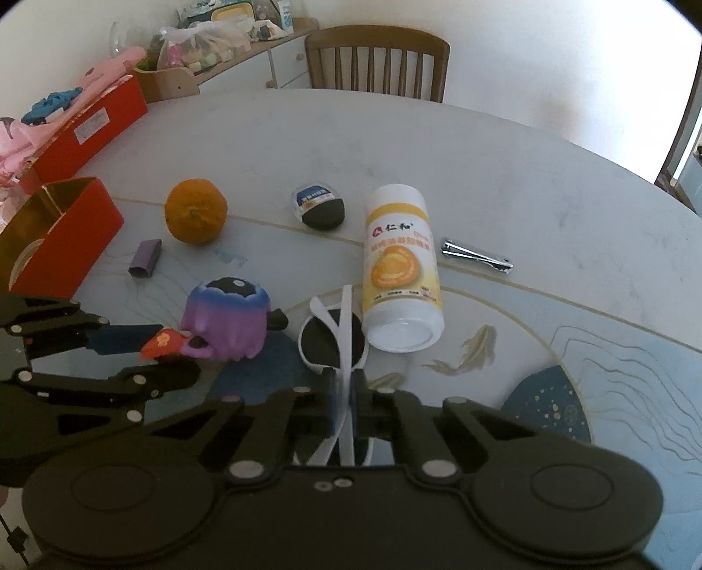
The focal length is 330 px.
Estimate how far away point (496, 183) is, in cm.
27.9
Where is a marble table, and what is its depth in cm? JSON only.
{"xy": [526, 184], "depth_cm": 27.8}
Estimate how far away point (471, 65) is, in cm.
76.8
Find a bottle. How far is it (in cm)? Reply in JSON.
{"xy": [402, 272], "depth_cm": 16.9}
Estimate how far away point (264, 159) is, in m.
0.323
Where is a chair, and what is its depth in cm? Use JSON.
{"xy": [377, 62], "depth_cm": 82.7}
